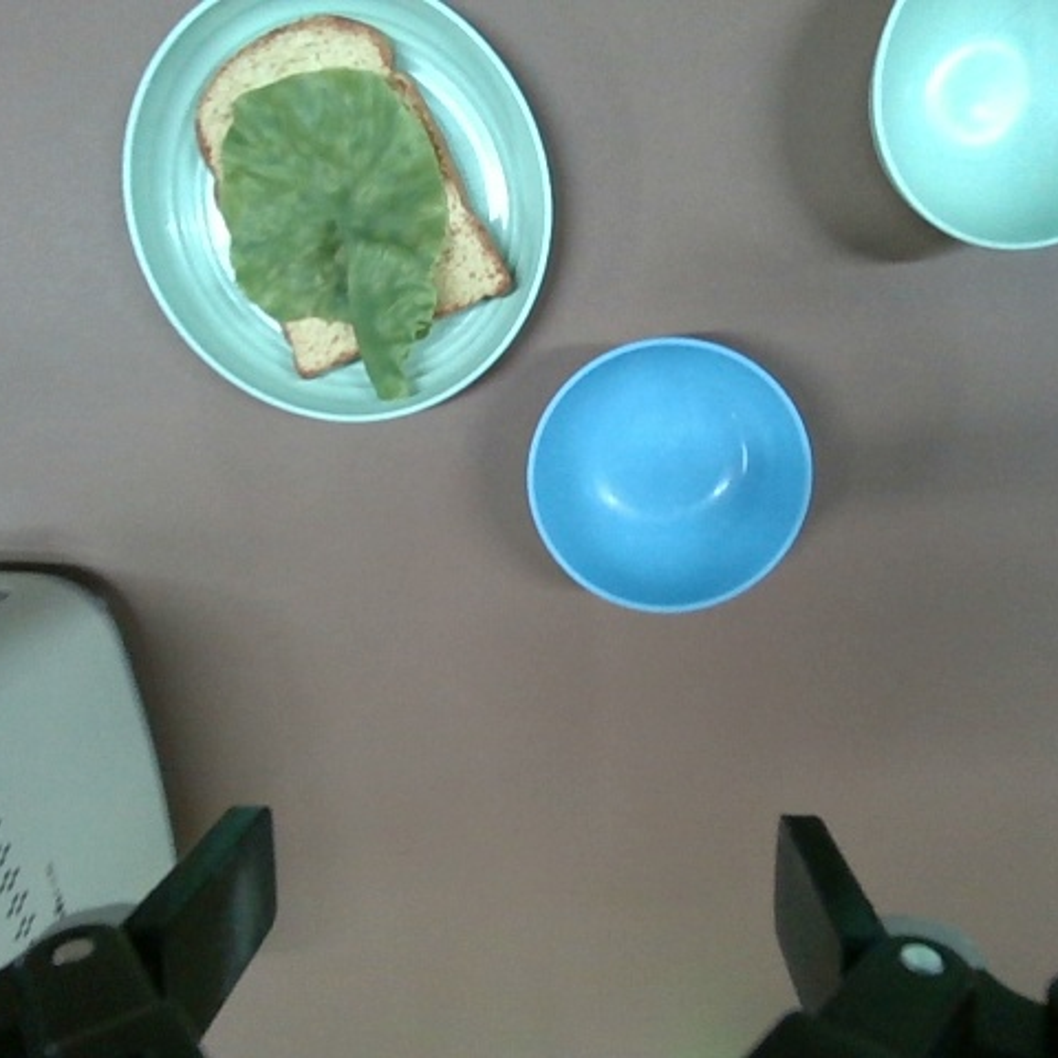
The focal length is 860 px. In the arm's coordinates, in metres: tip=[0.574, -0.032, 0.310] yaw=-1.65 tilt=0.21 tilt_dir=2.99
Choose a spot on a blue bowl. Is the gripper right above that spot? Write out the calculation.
Blue bowl: pixel (668, 452)
Spot straight below the gripper: (567, 494)
Error right in the picture: about 0.054 m
Error up in the picture: about 0.016 m
Picture right, in the arm's axes = (cos(yaw), sin(yaw)) = (cos(-1.65), sin(-1.65)) = (-0.079, -0.997)
Picture up, in the arm's axes = (-sin(yaw), cos(yaw)) = (0.997, -0.079)
Move = error right * picture right + error up * picture up = 0.054 * (-0.079, -0.997) + 0.016 * (0.997, -0.079) = (0.012, -0.055) m
Goal = tip + move = (0.574, -0.032) + (0.012, -0.055) = (0.586, -0.087) m
Length of the move = sqrt(0.012^2 + (-0.055)^2) = 0.056 m
Lined up (within 0.02 m)? 0.056 >= 0.02, so no
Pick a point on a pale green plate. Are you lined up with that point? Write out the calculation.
Pale green plate: pixel (472, 93)
Spot straight below the gripper: (567, 494)
Error right in the picture: about -0.040 m
Error up in the picture: about 0.189 m
Picture right, in the arm's axes = (cos(yaw), sin(yaw)) = (cos(-1.65), sin(-1.65)) = (-0.079, -0.997)
Picture up, in the arm's axes = (-sin(yaw), cos(yaw)) = (0.997, -0.079)
Move = error right * picture right + error up * picture up = -0.040 * (-0.079, -0.997) + 0.189 * (0.997, -0.079) = (0.192, 0.025) m
Goal = tip + move = (0.574, -0.032) + (0.192, 0.025) = (0.766, -0.007) m
Length of the move = sqrt(0.192^2 + 0.025^2) = 0.194 m
Lined up (within 0.02 m)? 0.194 >= 0.02, so no
